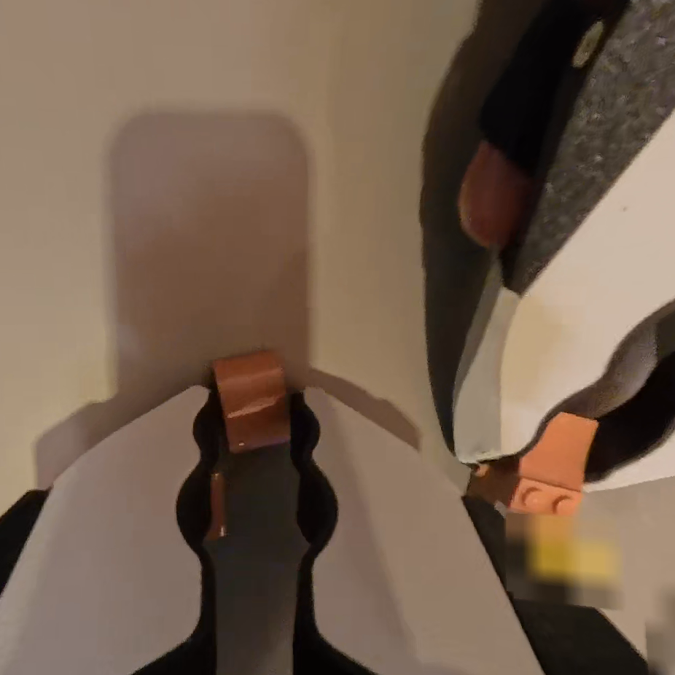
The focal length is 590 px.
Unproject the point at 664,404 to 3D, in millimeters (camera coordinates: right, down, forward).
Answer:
(67, 16, 132)

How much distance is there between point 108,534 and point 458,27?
0.482ft

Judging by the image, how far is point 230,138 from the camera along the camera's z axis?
0.491 ft

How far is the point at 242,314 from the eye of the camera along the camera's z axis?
147 millimetres

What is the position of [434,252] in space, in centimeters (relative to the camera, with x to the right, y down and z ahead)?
(2.3, -1.9, 16.1)

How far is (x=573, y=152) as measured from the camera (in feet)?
0.324

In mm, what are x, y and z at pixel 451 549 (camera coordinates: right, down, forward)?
(16, 32, 84)

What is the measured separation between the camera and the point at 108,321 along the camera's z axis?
13.9cm

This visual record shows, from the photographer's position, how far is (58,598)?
0.067m

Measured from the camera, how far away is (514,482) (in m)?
0.138

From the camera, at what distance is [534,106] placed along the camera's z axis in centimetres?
11.4

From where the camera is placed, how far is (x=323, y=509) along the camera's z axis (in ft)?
0.304

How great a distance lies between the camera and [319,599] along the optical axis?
0.072m
